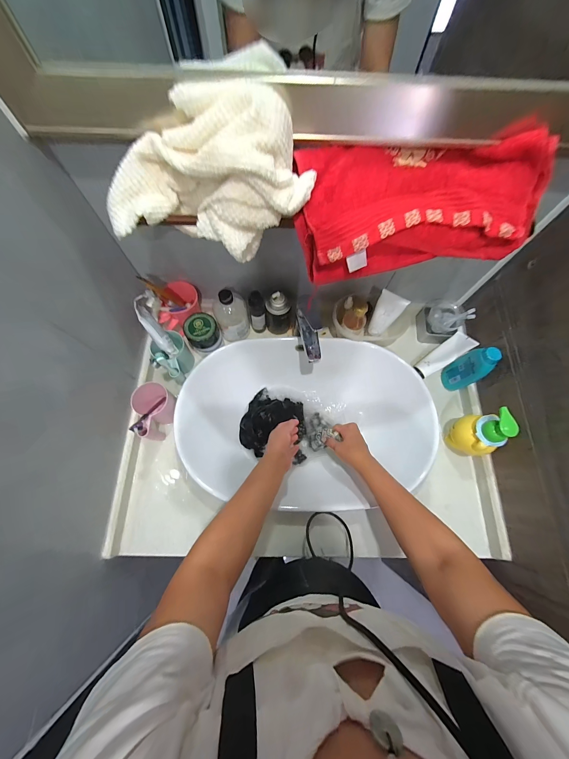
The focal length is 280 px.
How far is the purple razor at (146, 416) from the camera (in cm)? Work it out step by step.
Edges: (131, 432), (166, 398)
Physical size across the line of sight ≈ 10.1 cm
Size in the image = √((166 − 131)² + (432 − 398)²) = 49 px
Distance = focal length × physical size ÷ size in the image = 280 × 10.1 ÷ 49 = 57.7 cm
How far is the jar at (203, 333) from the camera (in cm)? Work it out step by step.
Edges: (193, 313), (212, 351)
Physical size across the line of sight ≈ 10.2 cm
Size in the image = √((212 − 193)² + (351 − 313)²) = 42 px
Distance = focal length × physical size ÷ size in the image = 280 × 10.2 ÷ 42 = 68.0 cm
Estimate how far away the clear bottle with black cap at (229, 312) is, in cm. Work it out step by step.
Edges: (224, 288), (239, 340)
Physical size across the line of sight ≈ 13.1 cm
Size in the image = √((239 − 224)² + (340 − 288)²) = 54 px
Distance = focal length × physical size ÷ size in the image = 280 × 13.1 ÷ 54 = 67.9 cm
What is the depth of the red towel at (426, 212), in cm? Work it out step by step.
Edges: (294, 217), (547, 188)
Physical size across the line of sight ≈ 35.7 cm
Size in the image = √((547 − 294)² + (217 − 188)²) = 255 px
Distance = focal length × physical size ÷ size in the image = 280 × 35.7 ÷ 255 = 39.2 cm
